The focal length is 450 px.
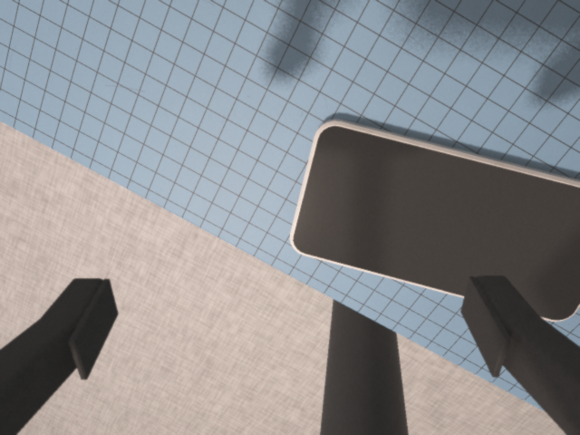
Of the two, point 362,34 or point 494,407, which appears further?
point 494,407

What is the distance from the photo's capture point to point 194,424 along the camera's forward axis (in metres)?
1.279

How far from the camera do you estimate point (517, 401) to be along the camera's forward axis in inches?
42.79

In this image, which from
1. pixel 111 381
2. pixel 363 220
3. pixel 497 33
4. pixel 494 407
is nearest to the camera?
pixel 497 33

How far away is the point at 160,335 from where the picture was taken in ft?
3.826

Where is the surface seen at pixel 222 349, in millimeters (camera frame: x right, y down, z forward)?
(-174, 339, 1155)

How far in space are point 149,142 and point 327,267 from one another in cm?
12.0

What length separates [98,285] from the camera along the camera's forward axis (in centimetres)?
12.8

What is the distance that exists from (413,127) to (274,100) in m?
0.070

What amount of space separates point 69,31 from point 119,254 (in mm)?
929

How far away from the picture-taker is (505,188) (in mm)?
216

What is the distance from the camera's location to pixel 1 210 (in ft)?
3.551

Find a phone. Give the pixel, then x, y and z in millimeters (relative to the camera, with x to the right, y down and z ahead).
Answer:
[439,217], at (75, 0, 227)

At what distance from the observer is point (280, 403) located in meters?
1.200

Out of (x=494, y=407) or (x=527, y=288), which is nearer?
(x=527, y=288)

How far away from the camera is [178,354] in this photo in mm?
1183

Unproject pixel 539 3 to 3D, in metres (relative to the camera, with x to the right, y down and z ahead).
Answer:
(0.106, -0.091, 0.191)

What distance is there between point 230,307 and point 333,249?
35.30 inches
